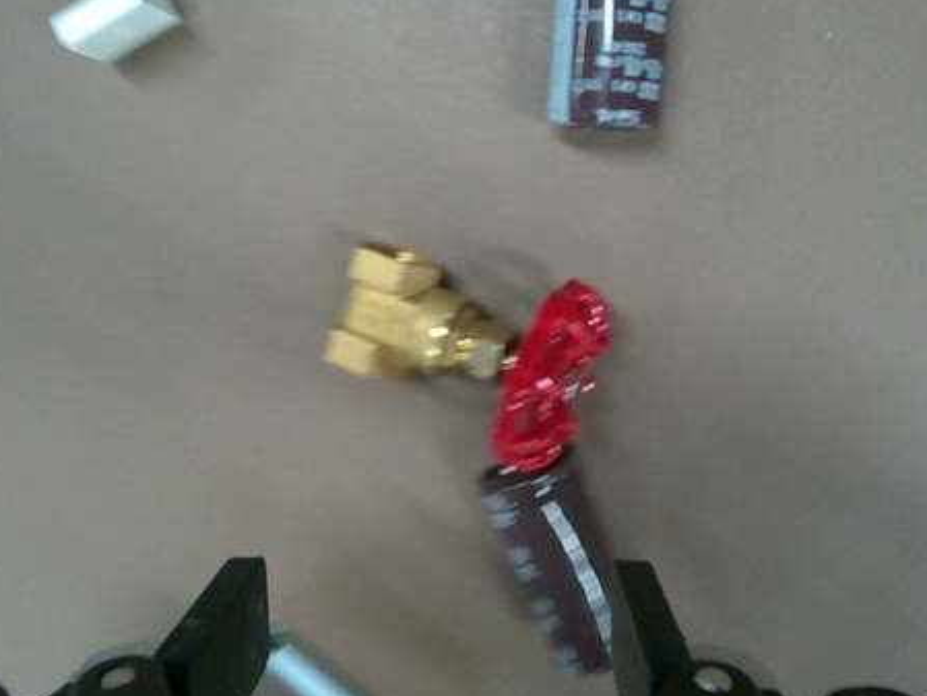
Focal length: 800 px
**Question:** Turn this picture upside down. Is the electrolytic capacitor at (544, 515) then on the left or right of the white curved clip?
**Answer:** left

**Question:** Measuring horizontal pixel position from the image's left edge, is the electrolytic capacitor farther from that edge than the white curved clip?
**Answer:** yes

